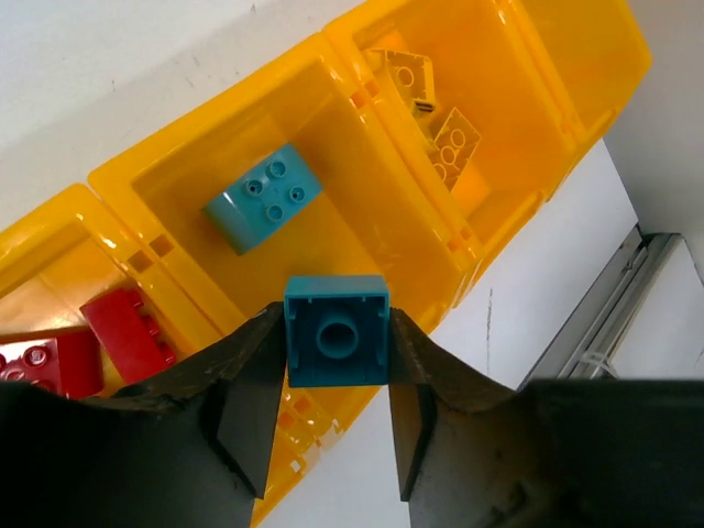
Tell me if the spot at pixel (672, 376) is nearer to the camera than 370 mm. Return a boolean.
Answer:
false
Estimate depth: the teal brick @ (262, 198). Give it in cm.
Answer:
21.8
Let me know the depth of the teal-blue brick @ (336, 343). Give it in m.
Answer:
0.137
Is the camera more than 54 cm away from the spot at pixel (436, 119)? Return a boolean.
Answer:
false
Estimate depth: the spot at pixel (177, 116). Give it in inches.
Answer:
9.3
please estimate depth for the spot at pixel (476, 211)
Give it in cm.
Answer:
33.0
